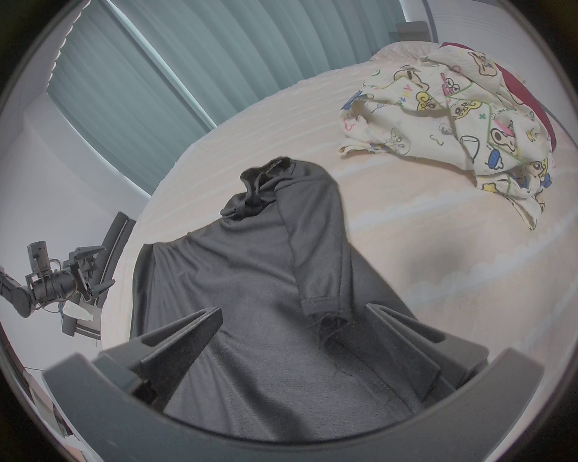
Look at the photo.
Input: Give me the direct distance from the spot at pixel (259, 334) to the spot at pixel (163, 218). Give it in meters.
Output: 0.51m
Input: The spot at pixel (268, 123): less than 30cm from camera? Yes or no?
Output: No
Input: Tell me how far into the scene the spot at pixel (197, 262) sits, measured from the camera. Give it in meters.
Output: 0.22m
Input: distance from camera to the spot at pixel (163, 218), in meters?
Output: 0.43m
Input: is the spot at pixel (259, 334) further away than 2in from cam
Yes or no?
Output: Yes
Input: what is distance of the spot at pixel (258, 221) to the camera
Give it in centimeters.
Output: 19cm
